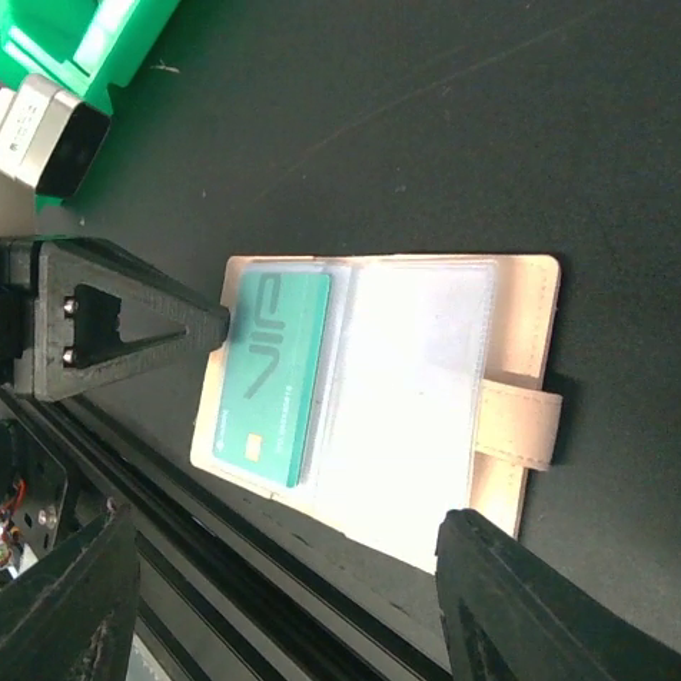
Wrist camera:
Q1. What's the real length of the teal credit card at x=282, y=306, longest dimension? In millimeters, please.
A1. 87 millimeters

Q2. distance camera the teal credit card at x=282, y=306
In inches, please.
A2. 9.3 inches

